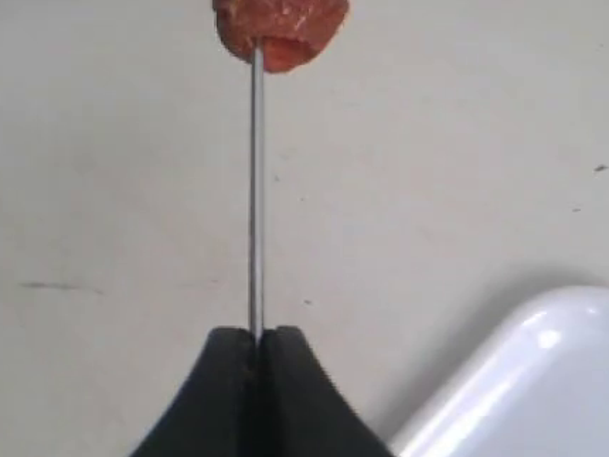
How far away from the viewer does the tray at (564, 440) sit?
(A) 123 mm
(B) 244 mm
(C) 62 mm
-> (B) 244 mm
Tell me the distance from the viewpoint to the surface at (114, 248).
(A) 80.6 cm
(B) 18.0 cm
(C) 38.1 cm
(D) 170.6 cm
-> (C) 38.1 cm
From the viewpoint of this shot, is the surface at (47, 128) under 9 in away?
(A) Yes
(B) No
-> (B) No
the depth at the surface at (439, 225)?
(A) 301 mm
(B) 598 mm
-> (A) 301 mm
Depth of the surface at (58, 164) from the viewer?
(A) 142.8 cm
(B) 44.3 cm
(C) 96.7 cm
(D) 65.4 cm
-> (B) 44.3 cm
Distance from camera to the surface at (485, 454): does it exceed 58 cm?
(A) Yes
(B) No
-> (B) No
